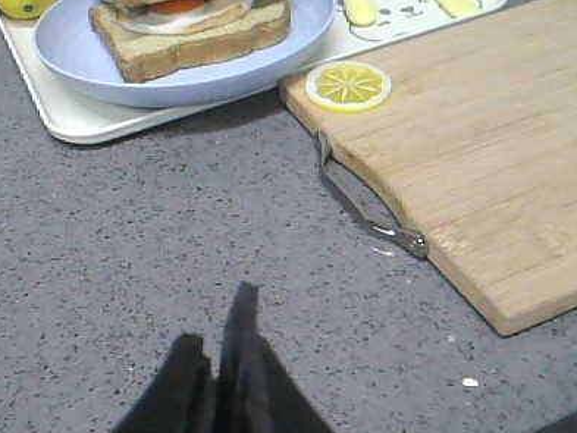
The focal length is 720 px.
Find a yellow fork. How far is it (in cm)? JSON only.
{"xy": [360, 8], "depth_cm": 58.3}
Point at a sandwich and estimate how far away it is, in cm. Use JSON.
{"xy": [166, 15], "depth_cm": 52.3}
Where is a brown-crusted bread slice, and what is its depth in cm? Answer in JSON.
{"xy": [144, 57], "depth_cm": 50.1}
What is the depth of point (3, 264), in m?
0.411
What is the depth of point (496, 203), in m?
0.391
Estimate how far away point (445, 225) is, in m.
0.381
